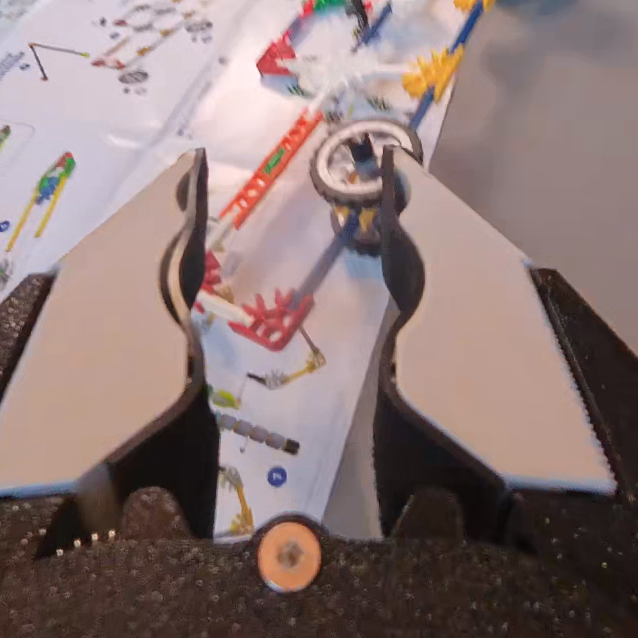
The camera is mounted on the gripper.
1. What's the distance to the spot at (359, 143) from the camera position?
8.1 inches
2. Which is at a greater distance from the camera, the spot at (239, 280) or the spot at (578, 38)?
the spot at (578, 38)
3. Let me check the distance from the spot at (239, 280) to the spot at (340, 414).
2.9 inches
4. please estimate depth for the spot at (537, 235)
9.4 inches
